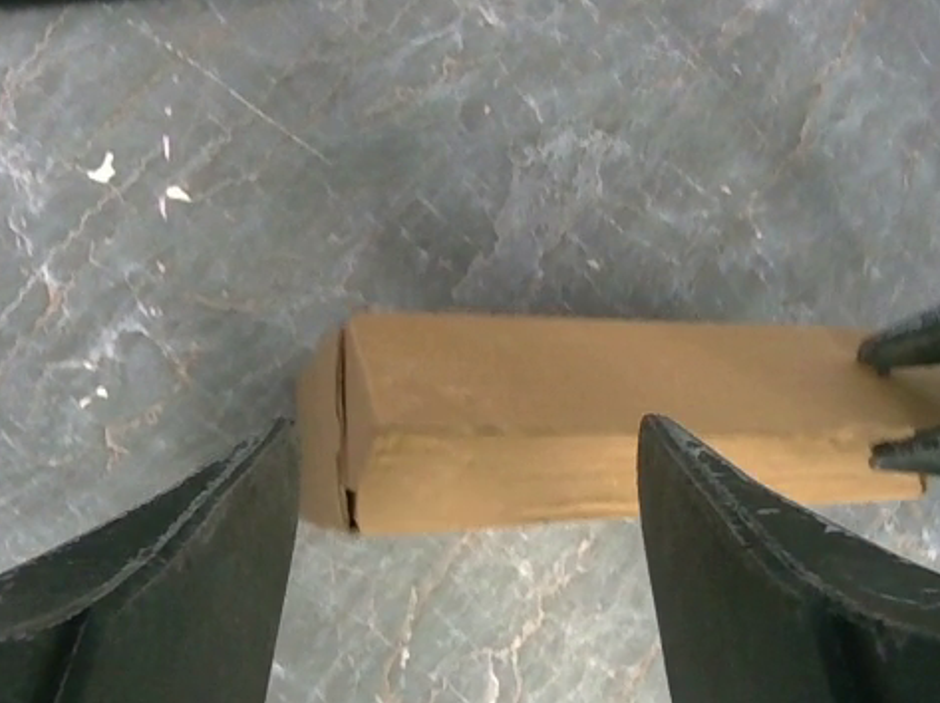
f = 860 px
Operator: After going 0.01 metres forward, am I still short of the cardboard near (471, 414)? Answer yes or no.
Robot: Yes.
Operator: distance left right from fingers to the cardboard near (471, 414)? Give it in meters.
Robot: 0.001 right
